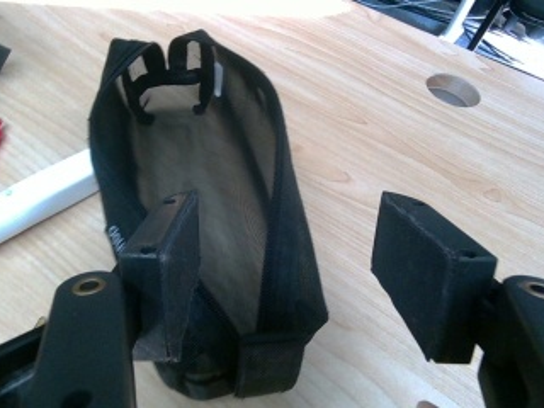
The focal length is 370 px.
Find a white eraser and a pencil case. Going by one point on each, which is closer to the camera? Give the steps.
White eraser: pixel (62, 184), depth ≈ 20.8 cm
Pencil case: pixel (187, 131), depth ≈ 26.7 cm
Comparison: 20.8 < 26.7
Answer: white eraser
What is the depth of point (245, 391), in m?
0.113
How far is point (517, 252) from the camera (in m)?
0.235
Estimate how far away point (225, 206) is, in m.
0.231
